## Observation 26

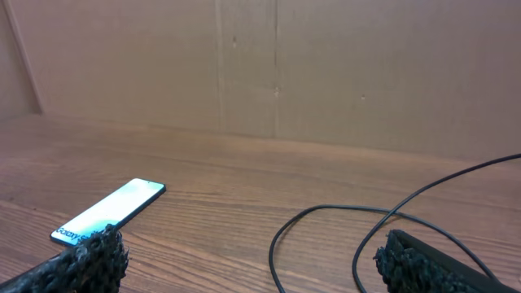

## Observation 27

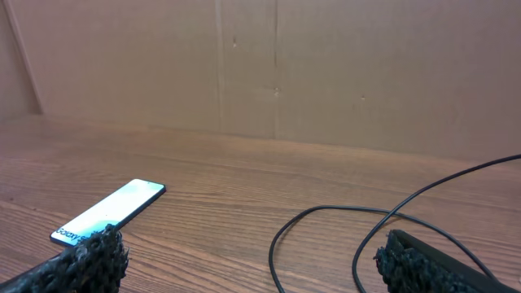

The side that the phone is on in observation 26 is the left.
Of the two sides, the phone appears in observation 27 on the left.
